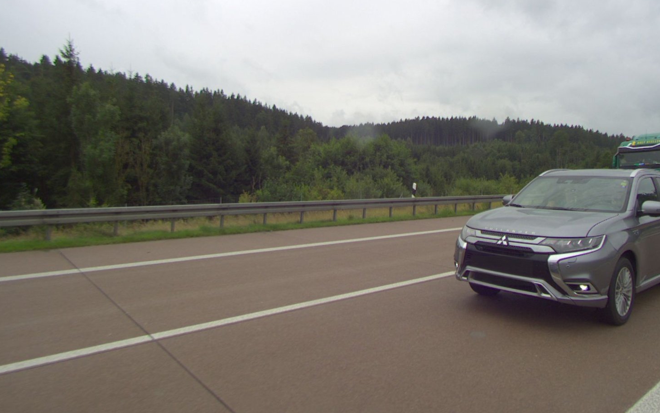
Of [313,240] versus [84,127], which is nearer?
[313,240]

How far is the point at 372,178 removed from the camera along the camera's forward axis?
35.0m

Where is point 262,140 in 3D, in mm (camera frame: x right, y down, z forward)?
(-8680, -8171, 58130)

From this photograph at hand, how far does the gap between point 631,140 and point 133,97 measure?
42744 mm

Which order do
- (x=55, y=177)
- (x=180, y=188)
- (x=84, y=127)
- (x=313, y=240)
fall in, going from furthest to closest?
1. (x=180, y=188)
2. (x=55, y=177)
3. (x=84, y=127)
4. (x=313, y=240)

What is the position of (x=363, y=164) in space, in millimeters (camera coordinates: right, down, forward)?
(3270, -3824, 42360)

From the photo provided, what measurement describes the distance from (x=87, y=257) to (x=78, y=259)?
245mm

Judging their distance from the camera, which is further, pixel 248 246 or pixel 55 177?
pixel 55 177

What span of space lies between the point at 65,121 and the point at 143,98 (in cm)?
909

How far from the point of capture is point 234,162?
5305 centimetres

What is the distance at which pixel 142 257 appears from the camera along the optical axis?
8416 mm

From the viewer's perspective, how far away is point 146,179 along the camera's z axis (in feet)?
146

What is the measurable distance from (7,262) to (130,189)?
128 feet

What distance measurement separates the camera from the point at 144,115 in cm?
4528

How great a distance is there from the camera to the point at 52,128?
38427 millimetres

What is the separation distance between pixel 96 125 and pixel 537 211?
121 feet

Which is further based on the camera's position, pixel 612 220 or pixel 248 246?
pixel 248 246

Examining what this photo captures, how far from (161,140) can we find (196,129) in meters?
9.83

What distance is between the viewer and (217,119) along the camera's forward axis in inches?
2032

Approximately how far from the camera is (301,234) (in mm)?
11634

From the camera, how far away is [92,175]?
35.9 m

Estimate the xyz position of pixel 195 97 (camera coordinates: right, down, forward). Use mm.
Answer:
(-15799, -12421, 53491)

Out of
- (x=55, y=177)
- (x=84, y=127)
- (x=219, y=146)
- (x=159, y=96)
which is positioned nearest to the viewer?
(x=84, y=127)
